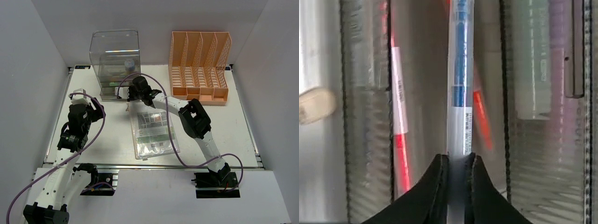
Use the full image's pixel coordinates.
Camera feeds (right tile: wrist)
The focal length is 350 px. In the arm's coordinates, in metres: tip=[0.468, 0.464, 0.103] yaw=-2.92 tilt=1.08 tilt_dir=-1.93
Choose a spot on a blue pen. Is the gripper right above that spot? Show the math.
Blue pen: pixel (460, 65)
Where the gripper would land: (458, 162)
Error right in the picture ≈ -0.002 m
Error up in the picture ≈ 0.040 m
Picture right, in the arm's axes = (cos(yaw), sin(yaw)) = (cos(-2.92), sin(-2.92)) = (-0.976, -0.220)
Picture up, in the arm's axes = (-sin(yaw), cos(yaw)) = (0.220, -0.976)
Move = error right × picture right + error up × picture up = -0.002 × (-0.976, -0.220) + 0.040 × (0.220, -0.976) = (0.011, -0.039) m
Goal = tip + move = (0.468, 0.464) + (0.011, -0.039) = (0.479, 0.425) m
Length of the move = √(0.011² + (-0.039)²) = 0.041 m
Lined up (within 0.02 m)? 0.041 ≥ 0.02, so no
